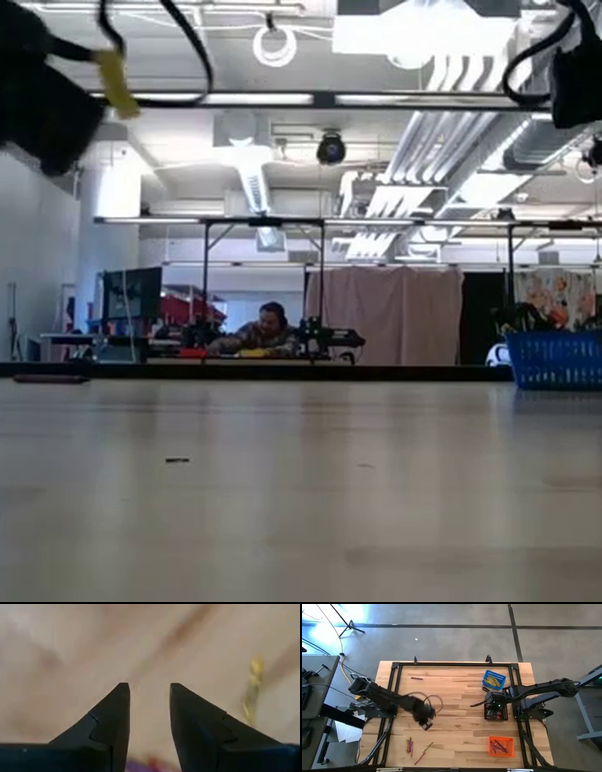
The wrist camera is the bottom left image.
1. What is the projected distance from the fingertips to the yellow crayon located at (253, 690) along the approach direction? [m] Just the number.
0.107
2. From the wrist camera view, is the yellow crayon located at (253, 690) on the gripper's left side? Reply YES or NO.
NO
